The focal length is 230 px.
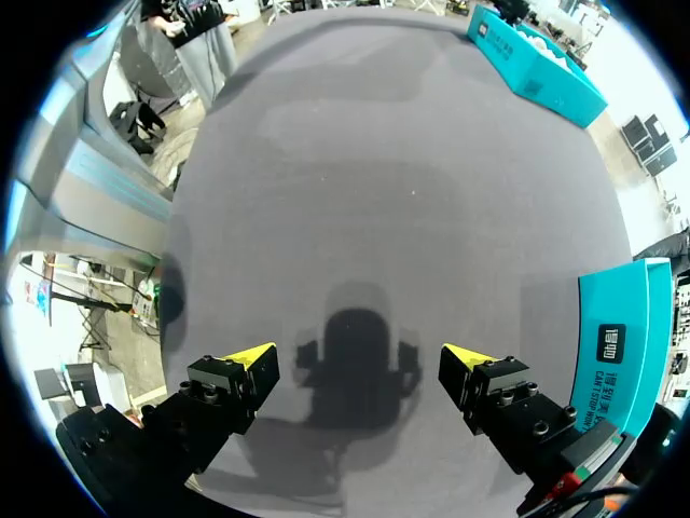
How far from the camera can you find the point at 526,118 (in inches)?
11.42

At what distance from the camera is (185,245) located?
247 mm

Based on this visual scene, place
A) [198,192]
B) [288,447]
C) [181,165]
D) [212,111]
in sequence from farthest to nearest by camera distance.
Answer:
1. [181,165]
2. [212,111]
3. [198,192]
4. [288,447]

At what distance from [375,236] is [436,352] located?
5.65 inches

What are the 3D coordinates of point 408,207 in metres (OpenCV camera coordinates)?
(0.056, -0.067, 0.253)

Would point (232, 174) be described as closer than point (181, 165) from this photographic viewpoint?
Yes

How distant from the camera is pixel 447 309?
0.761 feet

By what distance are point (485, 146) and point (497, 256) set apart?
17.4 cm

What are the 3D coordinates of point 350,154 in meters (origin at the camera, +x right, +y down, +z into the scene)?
(-0.012, -0.142, 0.267)

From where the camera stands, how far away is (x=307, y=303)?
0.235 meters

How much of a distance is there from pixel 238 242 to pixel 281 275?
73 millimetres

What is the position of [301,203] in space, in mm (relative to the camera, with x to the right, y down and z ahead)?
(-69, -73, 255)

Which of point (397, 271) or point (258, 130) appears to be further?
point (258, 130)

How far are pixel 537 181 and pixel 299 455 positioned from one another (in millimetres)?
519

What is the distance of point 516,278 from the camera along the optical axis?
0.776 ft

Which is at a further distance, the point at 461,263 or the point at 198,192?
the point at 198,192

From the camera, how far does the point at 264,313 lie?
0.763 feet

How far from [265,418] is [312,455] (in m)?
0.075

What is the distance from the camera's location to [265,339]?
22.7 cm

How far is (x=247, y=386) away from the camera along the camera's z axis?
0.072 m

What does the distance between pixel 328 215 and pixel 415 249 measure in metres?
0.105

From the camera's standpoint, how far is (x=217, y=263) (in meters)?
0.243

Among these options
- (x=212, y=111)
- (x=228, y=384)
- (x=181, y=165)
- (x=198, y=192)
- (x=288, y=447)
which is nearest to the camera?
(x=228, y=384)
